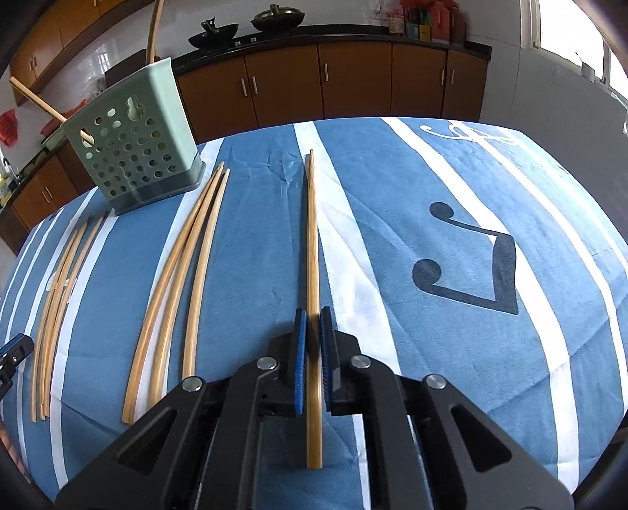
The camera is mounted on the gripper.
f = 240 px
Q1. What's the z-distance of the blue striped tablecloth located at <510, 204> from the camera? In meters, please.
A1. 0.179

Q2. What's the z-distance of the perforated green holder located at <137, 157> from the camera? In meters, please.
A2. 0.181

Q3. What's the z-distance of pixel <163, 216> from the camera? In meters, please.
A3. 0.206

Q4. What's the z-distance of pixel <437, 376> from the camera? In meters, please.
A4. 0.066

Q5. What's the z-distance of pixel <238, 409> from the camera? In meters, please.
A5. 0.056

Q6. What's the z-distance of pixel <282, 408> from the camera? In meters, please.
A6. 0.065

